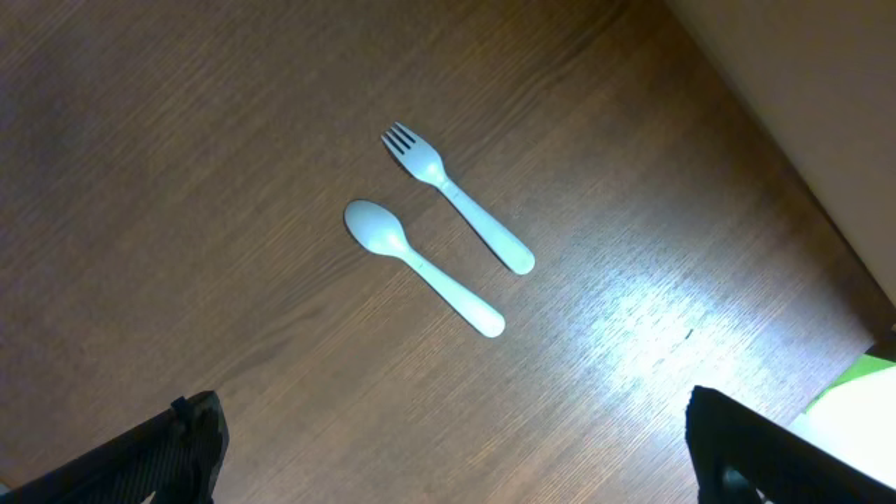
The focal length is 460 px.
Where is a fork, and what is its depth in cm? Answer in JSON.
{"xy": [409, 147], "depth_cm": 35.3}
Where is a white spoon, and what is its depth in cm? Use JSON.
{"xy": [374, 226], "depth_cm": 35.2}
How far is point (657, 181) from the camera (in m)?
0.39
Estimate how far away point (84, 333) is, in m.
0.34
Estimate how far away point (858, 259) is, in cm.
41.5
